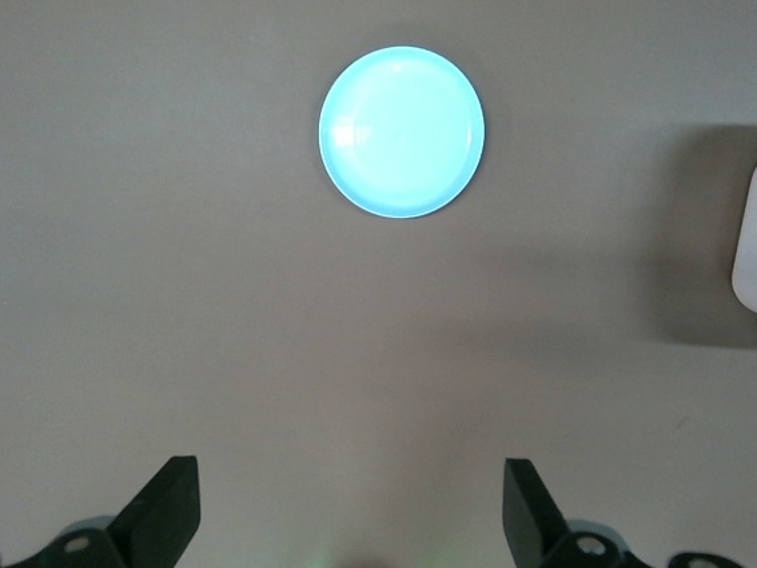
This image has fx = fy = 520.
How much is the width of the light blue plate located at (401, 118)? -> about 18.5 cm
